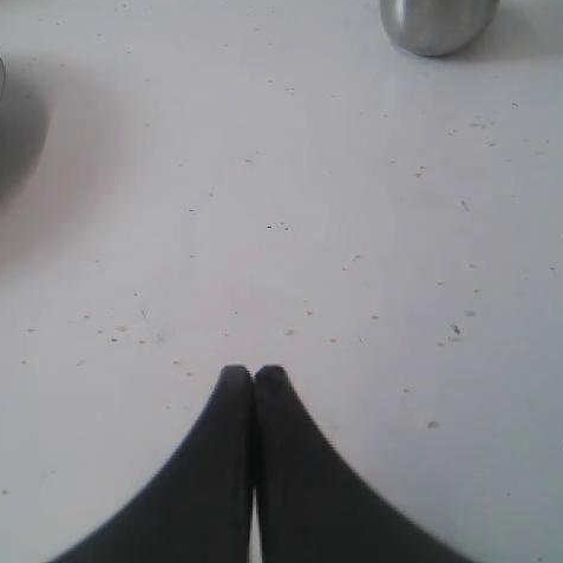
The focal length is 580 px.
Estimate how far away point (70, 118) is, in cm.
39.2
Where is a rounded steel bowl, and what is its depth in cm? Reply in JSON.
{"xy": [431, 26], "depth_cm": 37.8}
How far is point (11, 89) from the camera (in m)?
0.424
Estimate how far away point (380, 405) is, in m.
0.237
